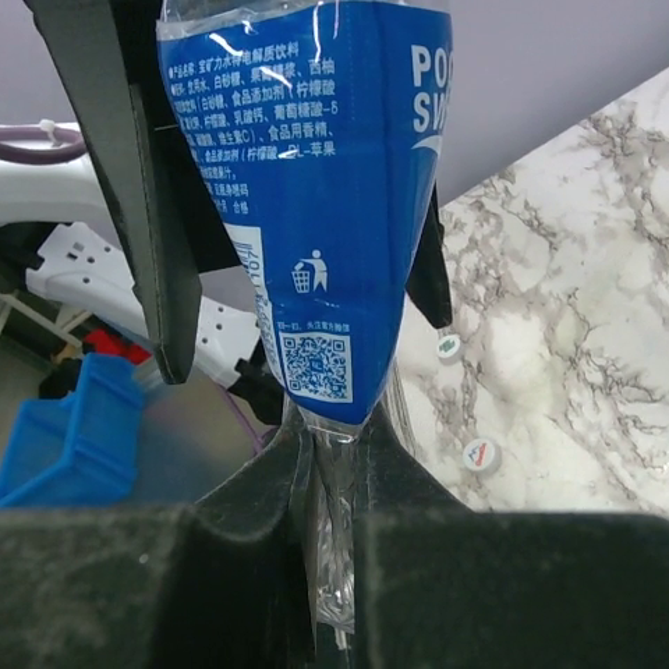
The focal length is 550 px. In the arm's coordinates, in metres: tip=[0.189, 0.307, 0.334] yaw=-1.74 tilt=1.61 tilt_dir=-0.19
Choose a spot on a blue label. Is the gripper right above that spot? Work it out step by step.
Blue label: at (311, 110)
Spot straight below the gripper: (613, 657)
Offset right in the image ≈ 0.042 m (measured in the arm's xy plane; from this camera angle, the point appears left of the landing spot)
Offset up in the image ≈ -0.010 m (measured in the arm's xy plane; from this camera angle, the point appears above the landing spot)
Image right, in the arm's axes = (cos(yaw), sin(yaw)) = (cos(-1.74), sin(-1.74)) = (-0.168, -0.986)
Image up, in the arm's axes = (-sin(yaw), cos(yaw)) = (0.986, -0.168)
Move = offset right × image right + offset up × image up = 0.042 × (-0.168, -0.986) + (-0.010) × (0.986, -0.168) = (-0.017, -0.040) m
Goal = tip + move = (0.189, 0.307) + (-0.017, -0.040) = (0.172, 0.267) m
Length of the move = √((-0.017)² + (-0.040)²) = 0.043 m
Lined up (within 0.02 m)? 0.043 ≥ 0.02, so no
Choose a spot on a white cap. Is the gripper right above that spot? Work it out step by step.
White cap: at (481, 456)
Spot straight below the gripper: (613, 657)
Offset right in the image ≈ -0.062 m
Offset up in the image ≈ 0.163 m
Image right, in the arm's axes = (cos(yaw), sin(yaw)) = (cos(-1.74), sin(-1.74)) = (-0.168, -0.986)
Image up, in the arm's axes = (-sin(yaw), cos(yaw)) = (0.986, -0.168)
Move = offset right × image right + offset up × image up = -0.062 × (-0.168, -0.986) + 0.163 × (0.986, -0.168) = (0.171, 0.034) m
Goal = tip + move = (0.189, 0.307) + (0.171, 0.034) = (0.360, 0.341) m
Length of the move = √(0.171² + 0.034²) = 0.174 m
Lined up (within 0.02 m)? 0.174 ≥ 0.02, so no
